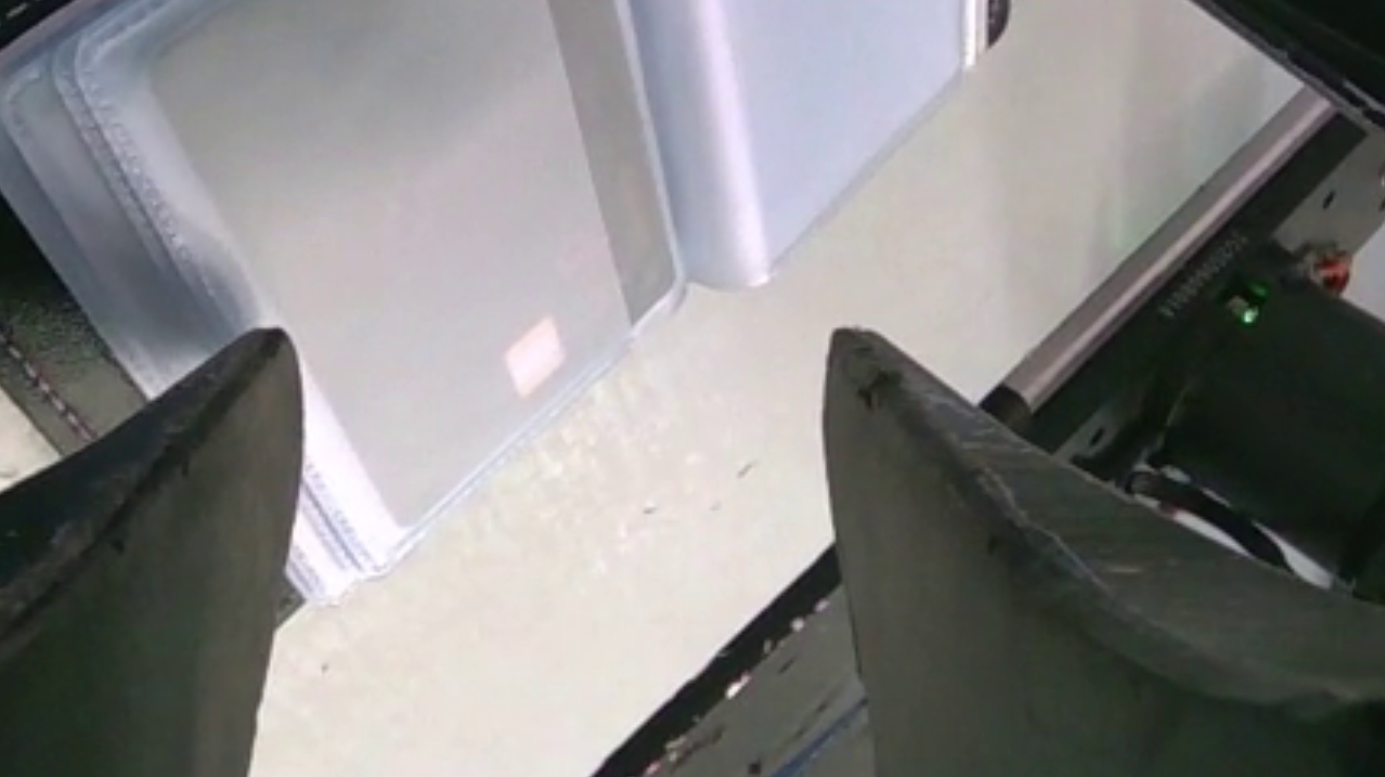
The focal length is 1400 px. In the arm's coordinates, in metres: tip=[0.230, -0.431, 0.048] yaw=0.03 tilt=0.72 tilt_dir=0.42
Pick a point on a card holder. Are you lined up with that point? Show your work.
Card holder: pixel (466, 69)
Where the gripper would land, going straight down: (436, 255)
Offset right in the picture ≈ 0.008 m
Offset up in the picture ≈ 0.021 m
Picture right, in the arm's axes = (cos(yaw), sin(yaw)) = (cos(0.03), sin(0.03)) = (1.000, 0.030)
Picture up, in the arm's axes = (-sin(yaw), cos(yaw)) = (-0.030, 1.000)
Move = offset right × picture right + offset up × picture up = 0.008 × (1.000, 0.030) + 0.021 × (-0.030, 1.000) = (0.007, 0.021) m
New position = tip + move = (0.230, -0.431) + (0.007, 0.021) = (0.237, -0.410) m
Length of the move = √(0.007² + 0.021²) = 0.022 m
Lined up (within 0.02 m)? 0.022 ≥ 0.02, so no
